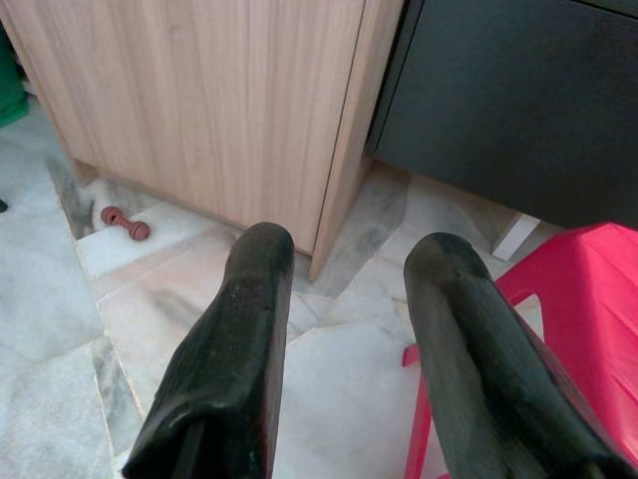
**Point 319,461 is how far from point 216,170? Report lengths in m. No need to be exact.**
~0.48 meters.

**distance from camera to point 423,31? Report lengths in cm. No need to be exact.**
~55 centimeters.

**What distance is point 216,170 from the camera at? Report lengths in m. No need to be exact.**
~0.67 meters.

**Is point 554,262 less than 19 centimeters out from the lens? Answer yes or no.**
No.

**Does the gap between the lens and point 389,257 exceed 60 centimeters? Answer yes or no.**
Yes.

